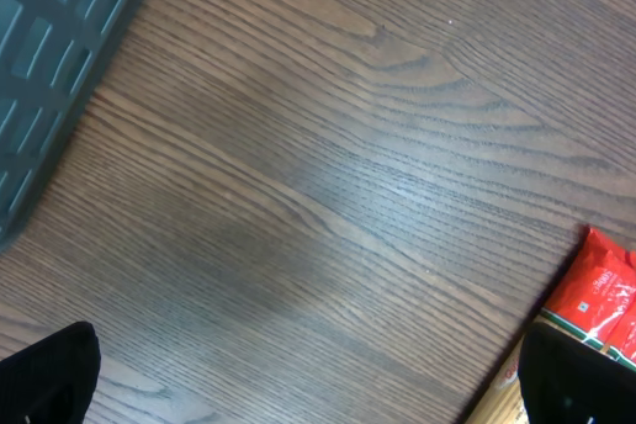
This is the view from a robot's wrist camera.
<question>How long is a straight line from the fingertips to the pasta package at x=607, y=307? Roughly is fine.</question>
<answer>249 millimeters from the fingertips.</answer>
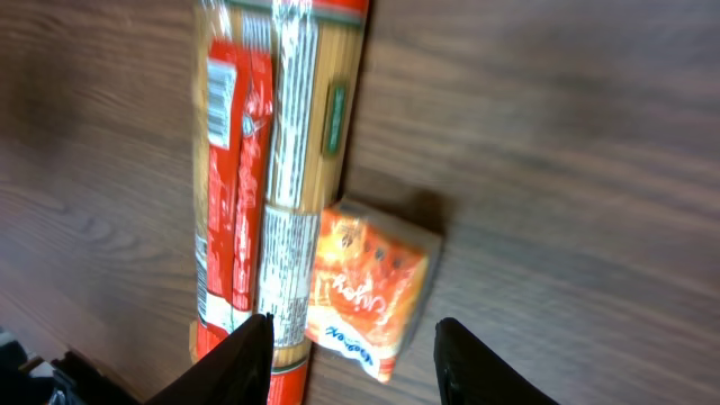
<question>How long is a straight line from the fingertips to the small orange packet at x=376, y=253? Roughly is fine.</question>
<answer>62 millimeters from the fingertips.</answer>
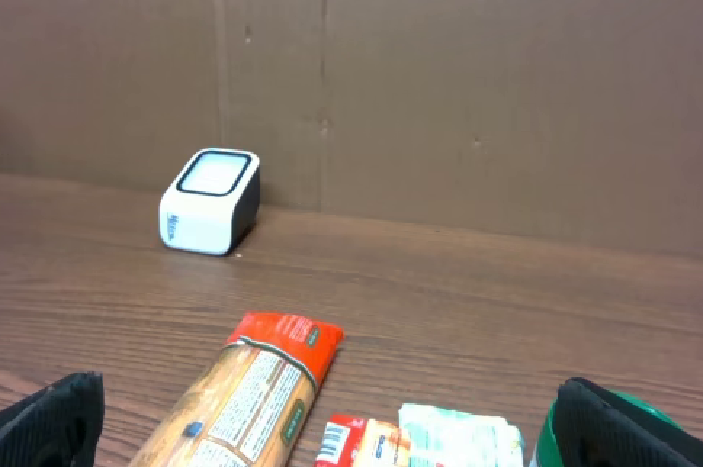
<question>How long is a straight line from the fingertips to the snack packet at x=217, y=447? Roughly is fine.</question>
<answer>195 millimeters from the fingertips.</answer>
